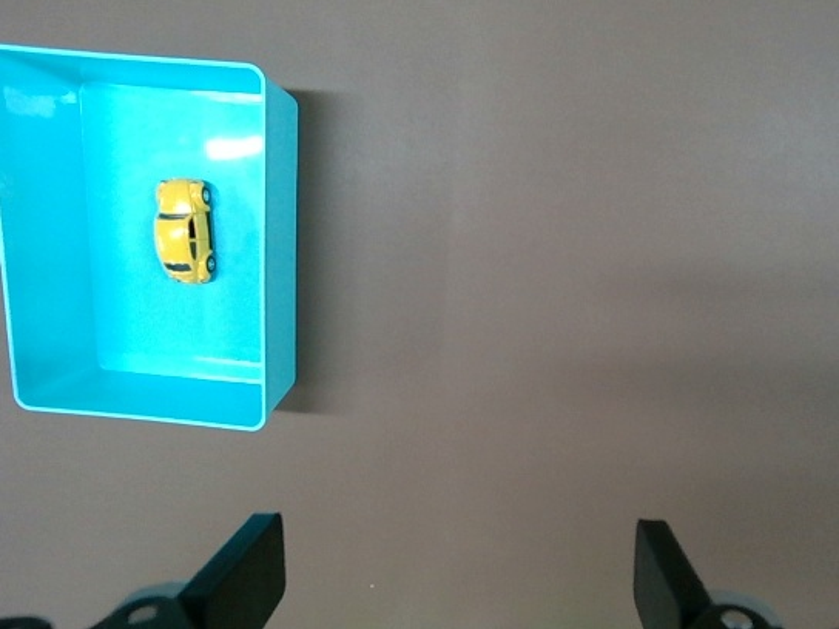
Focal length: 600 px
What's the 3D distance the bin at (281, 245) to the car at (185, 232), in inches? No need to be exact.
4
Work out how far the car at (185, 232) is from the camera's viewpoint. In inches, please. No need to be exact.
23
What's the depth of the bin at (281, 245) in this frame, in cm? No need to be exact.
57
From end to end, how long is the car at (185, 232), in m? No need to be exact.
0.10
